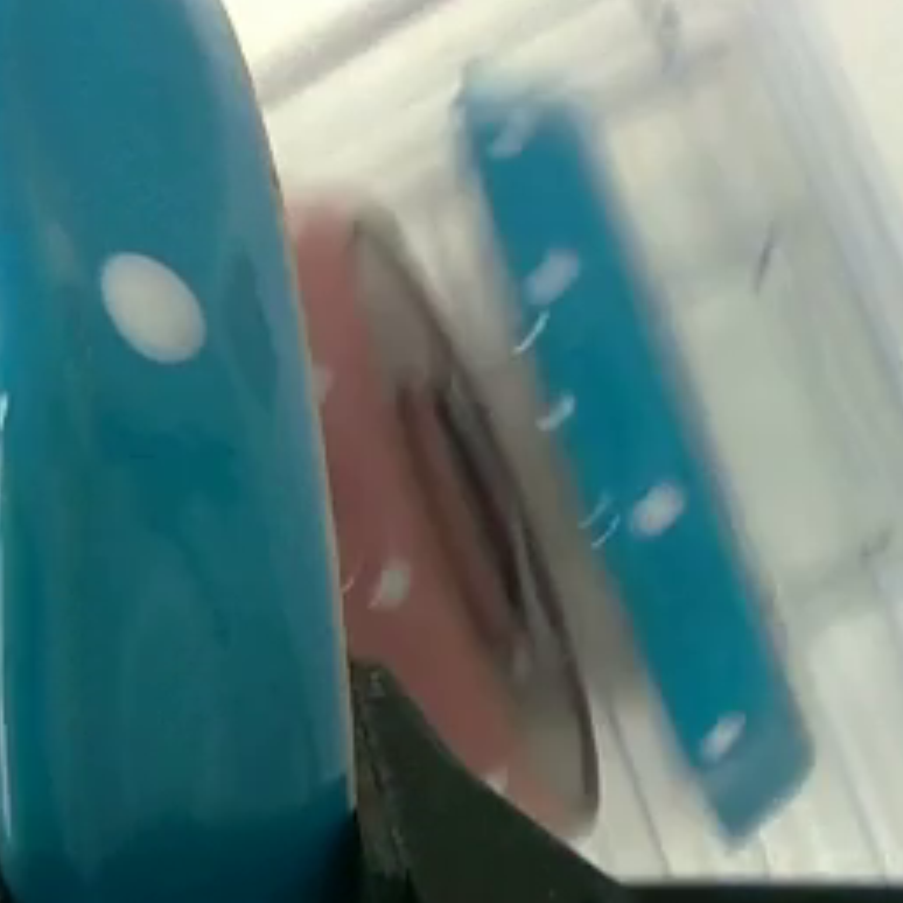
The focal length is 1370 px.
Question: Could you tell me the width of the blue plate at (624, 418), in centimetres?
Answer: 2.6

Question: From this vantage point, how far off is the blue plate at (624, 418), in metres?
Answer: 0.248

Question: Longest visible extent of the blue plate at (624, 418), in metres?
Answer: 0.162

